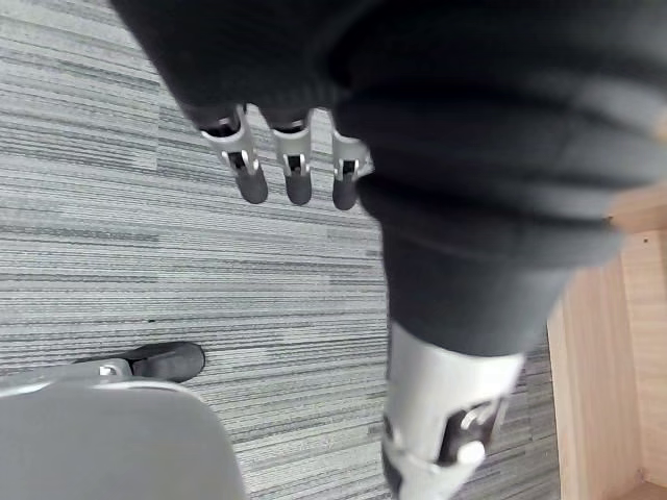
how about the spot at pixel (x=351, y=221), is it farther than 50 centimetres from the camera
Yep.

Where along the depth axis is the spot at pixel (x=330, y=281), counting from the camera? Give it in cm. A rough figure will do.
63 centimetres.

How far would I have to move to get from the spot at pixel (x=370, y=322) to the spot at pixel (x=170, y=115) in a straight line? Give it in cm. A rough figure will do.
54 centimetres.

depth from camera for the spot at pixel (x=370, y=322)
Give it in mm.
659 millimetres.

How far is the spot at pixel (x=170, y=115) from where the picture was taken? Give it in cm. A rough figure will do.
54 centimetres.

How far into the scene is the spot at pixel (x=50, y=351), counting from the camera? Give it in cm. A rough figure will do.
43 centimetres.

